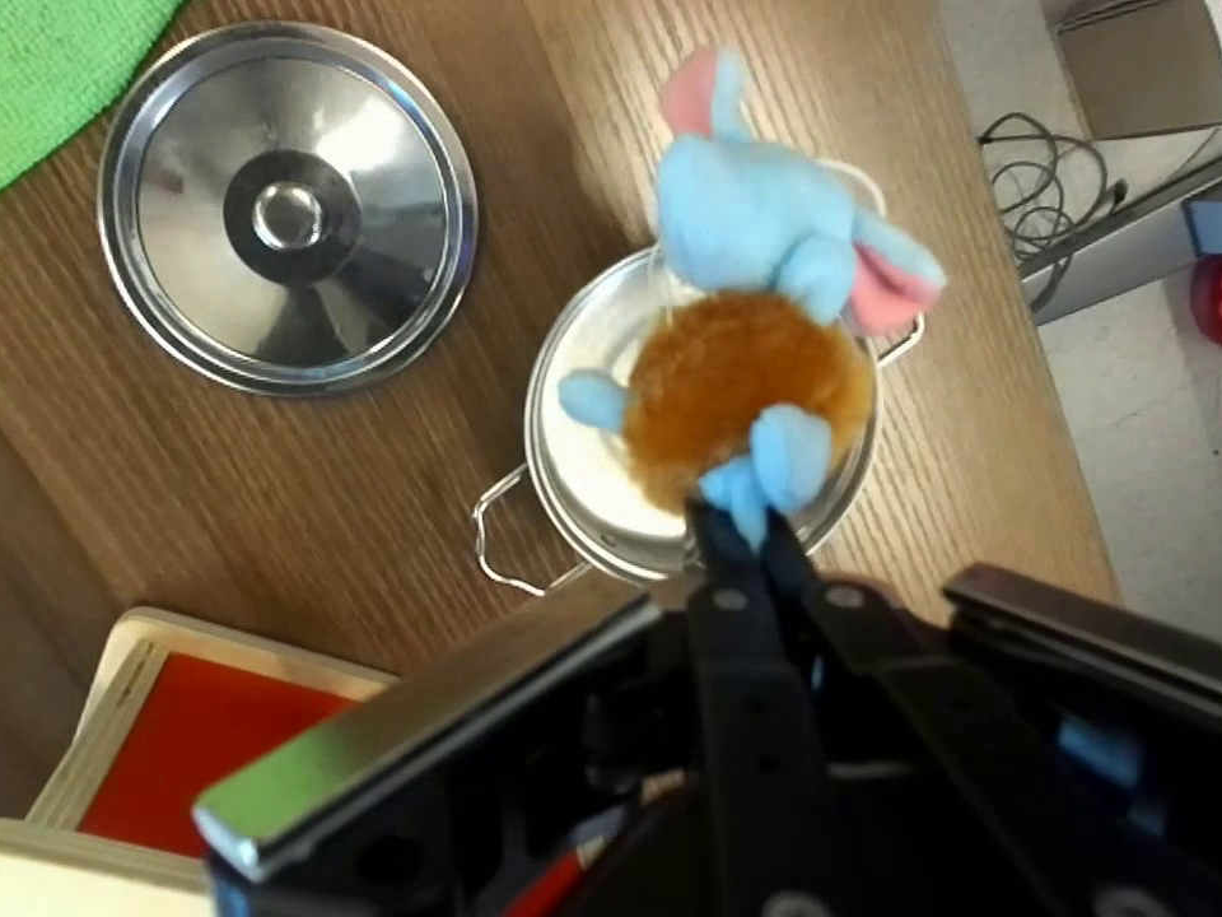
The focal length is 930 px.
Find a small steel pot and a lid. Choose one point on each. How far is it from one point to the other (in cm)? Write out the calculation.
Small steel pot: pixel (629, 539), depth ≈ 27.4 cm
Lid: pixel (284, 167), depth ≈ 25.0 cm
Offset in the image plane ≈ 13.8 cm
Depth offset = 27.4 - 25.0 = 2.4 cm
Distance = √(offset in the image plane² + depth offset²) = √(13.8² + 2.4²) = 14.0 cm
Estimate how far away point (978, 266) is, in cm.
28.9
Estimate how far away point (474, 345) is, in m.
0.271
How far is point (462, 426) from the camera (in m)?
0.276
